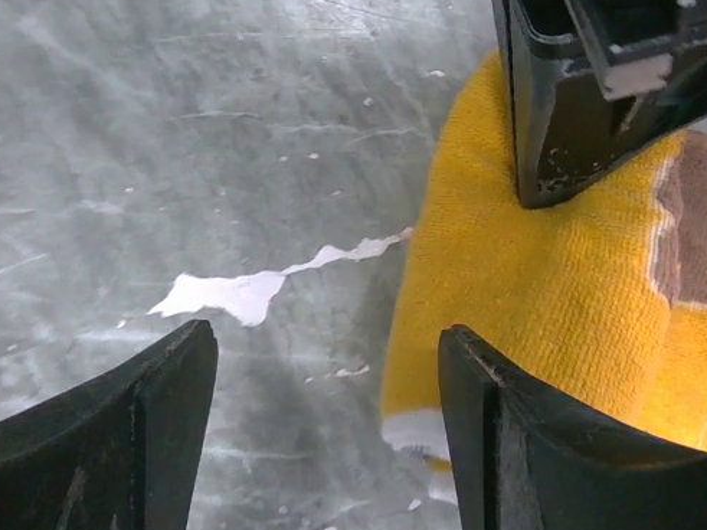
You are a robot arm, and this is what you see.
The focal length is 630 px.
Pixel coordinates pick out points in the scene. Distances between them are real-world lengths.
Straight-line distance, point (288, 213) to point (462, 454): 9.8 centimeters.
Point (504, 511) lies at roughly 8.5 centimeters from the camera.
The Euclidean distance from point (683, 329) to point (504, 511) measures 14.9 centimeters.
In this image, the depth of point (297, 402) is roughly 19.0 centimeters.
In camera coordinates, point (288, 213) has a depth of 19.0 centimeters.
